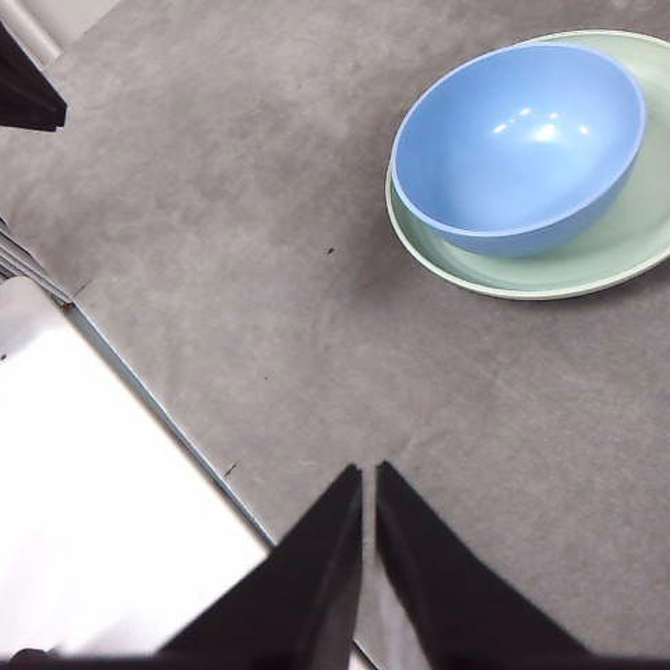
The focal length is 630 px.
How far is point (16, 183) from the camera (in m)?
0.595
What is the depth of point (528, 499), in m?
0.306
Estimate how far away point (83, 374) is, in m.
0.448
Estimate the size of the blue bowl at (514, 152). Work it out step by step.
Physical span: about 13.5 cm
Opposite edges: (444, 238), (594, 51)
Span in the image = sqrt((594 - 444)^2 + (238 - 51)^2) = 240 px
